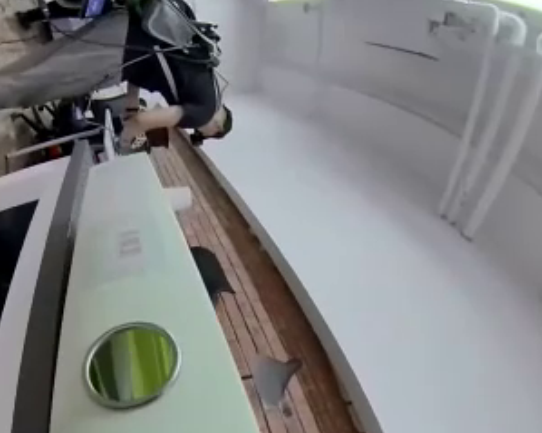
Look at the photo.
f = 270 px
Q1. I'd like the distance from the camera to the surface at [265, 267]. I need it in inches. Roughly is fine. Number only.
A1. 57

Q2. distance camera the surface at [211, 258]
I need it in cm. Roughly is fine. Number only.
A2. 125

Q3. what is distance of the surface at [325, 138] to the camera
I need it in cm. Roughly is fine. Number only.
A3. 299

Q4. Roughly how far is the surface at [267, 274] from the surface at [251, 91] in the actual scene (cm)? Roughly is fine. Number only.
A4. 427

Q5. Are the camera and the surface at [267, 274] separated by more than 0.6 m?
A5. yes

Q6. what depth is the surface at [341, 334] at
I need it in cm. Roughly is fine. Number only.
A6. 101

